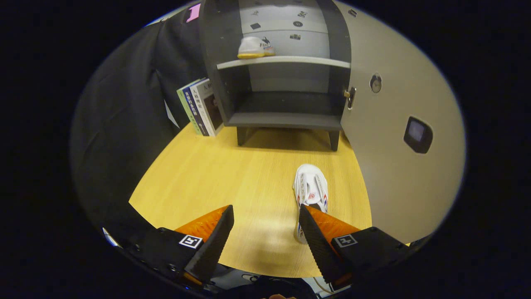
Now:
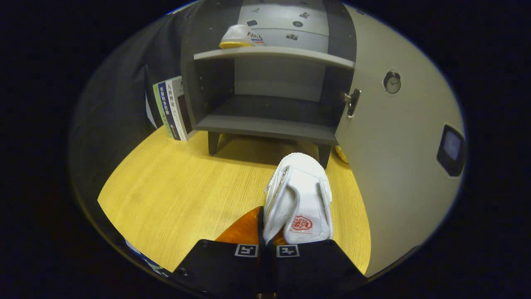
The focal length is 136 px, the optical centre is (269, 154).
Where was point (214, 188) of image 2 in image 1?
[247, 172]
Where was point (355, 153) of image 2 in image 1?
[355, 137]
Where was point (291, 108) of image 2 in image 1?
[303, 102]
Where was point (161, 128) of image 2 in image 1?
[187, 127]
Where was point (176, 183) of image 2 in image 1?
[212, 171]
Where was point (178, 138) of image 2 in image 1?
[207, 135]
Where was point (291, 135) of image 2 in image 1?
[306, 125]
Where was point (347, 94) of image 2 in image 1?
[346, 90]
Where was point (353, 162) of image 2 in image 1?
[354, 144]
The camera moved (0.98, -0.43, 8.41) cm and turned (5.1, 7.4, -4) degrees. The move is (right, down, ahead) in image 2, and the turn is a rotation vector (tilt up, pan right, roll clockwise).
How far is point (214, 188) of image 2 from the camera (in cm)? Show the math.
Match in image 1: (247, 172)
Lens distortion: too large to triangulate
Depth by eye ≈ 30.9 cm
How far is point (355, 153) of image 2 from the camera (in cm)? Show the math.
Match in image 1: (355, 137)
Lens distortion: too large to triangulate
Depth by eye ≈ 20.3 cm
